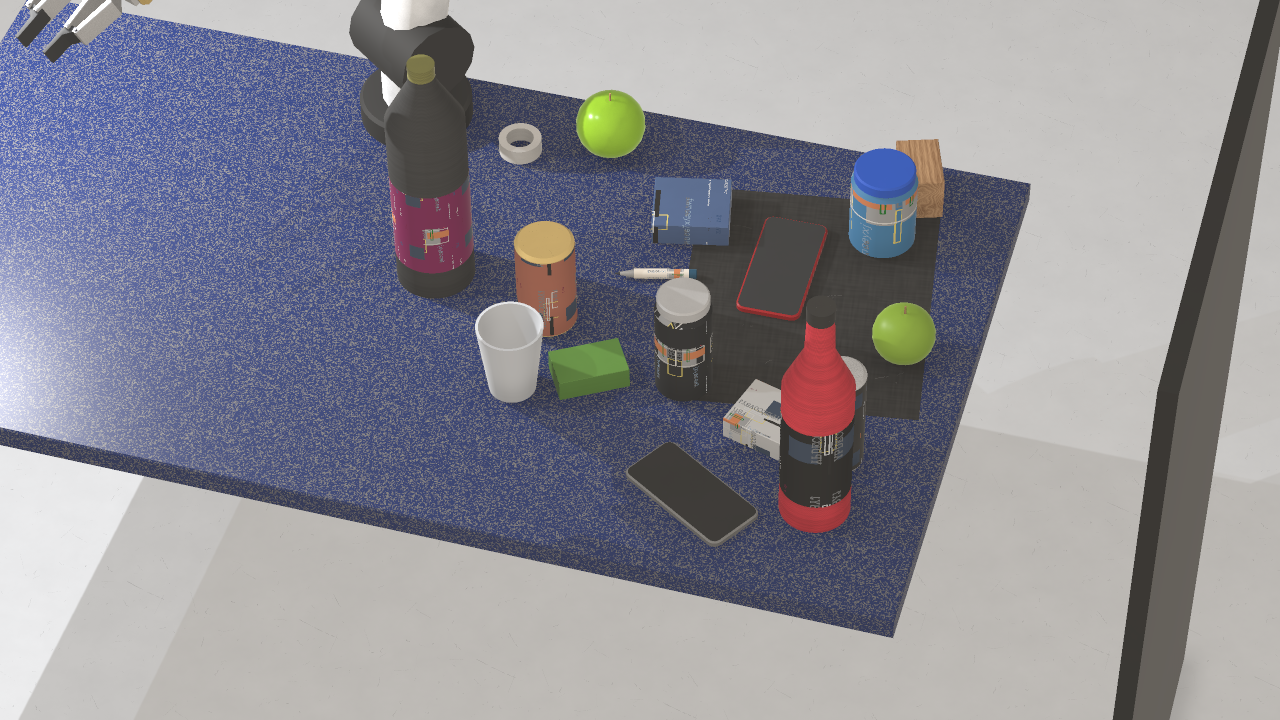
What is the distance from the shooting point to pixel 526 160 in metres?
4.124

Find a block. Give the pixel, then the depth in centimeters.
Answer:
[589, 368], 386.7 centimeters

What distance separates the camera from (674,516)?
3.750 meters

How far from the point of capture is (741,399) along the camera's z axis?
150.74 inches

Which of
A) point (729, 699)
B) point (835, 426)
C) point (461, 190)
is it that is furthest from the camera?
point (729, 699)

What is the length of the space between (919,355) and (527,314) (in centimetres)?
42.7

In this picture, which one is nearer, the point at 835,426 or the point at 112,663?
the point at 835,426

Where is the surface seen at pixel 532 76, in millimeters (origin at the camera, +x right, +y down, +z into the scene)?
(-163, -431, 5418)

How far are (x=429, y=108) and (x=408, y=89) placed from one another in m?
0.030

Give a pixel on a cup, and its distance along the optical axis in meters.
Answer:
(510, 349), 3.796 meters

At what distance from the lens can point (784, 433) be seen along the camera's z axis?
3656 millimetres

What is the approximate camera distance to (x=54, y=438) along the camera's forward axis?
3.842m

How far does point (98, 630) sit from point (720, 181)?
116.0 centimetres

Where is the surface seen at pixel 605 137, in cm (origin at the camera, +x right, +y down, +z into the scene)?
(-3.9, -25.5, 408.3)

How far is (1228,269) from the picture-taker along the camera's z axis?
12.244 feet

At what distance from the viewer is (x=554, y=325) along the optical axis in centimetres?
392.0

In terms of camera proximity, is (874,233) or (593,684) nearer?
(874,233)

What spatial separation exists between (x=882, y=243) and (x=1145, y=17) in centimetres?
163.7

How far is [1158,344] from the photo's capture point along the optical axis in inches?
197.46
